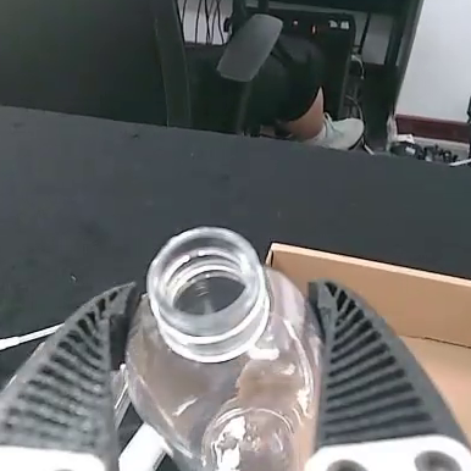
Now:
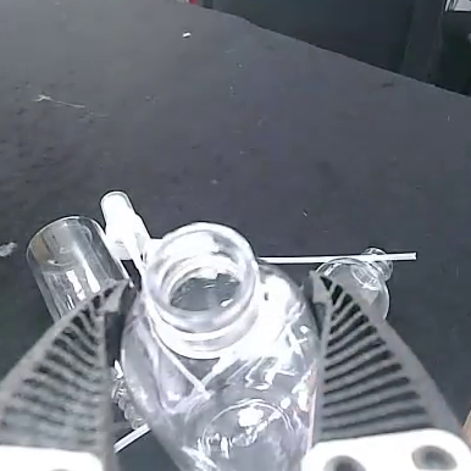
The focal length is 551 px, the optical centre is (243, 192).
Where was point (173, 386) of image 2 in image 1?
moved
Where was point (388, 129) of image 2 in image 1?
[141, 177]
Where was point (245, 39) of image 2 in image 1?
out of view
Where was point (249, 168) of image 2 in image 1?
[12, 249]
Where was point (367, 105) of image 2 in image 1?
[120, 159]
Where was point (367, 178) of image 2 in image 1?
[129, 227]
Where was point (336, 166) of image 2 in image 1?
[98, 224]
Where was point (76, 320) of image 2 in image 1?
on the gripper
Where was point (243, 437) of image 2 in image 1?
moved
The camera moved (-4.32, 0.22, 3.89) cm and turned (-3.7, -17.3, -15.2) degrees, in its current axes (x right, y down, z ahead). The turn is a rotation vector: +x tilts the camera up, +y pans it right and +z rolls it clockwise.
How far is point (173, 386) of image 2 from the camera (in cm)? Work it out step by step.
Same point in image 1: it moved, so can't triangulate
Depth ≈ 11.4 cm
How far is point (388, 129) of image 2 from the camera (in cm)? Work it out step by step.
Same point in image 1: (141, 177)
Lens distortion: small
Without the rotation = (141, 177) rotated by (3.7, 17.3, 15.2) degrees = (319, 138)
Shift in x = 319 − 388 = -69 px
Pixels from centre = 319 − 243 = 76 px
Depth = (focal length × move right − pixels from centre × move ahead) ÷ shift = (551 × (-4.32) − 76 × 3.89) ÷ (-69) = (-2380.32 − 295.64) ÷ (-69) = -2675.96 ÷ (-69) = 38.8 cm
